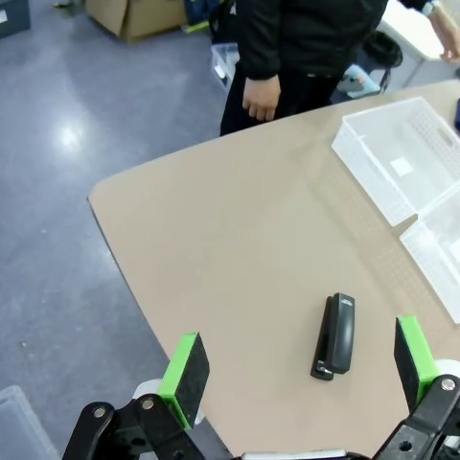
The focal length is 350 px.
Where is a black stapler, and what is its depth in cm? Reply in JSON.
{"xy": [335, 340], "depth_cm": 42.5}
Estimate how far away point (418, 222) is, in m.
0.53
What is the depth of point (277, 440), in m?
0.39
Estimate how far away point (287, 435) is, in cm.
40.0
